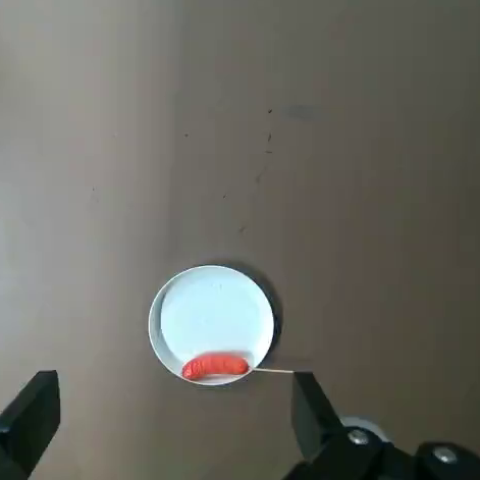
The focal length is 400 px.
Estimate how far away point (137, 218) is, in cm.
57.9
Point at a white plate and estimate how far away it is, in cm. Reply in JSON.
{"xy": [211, 309], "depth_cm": 58.9}
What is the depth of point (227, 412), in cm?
61.3
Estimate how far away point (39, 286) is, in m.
0.597
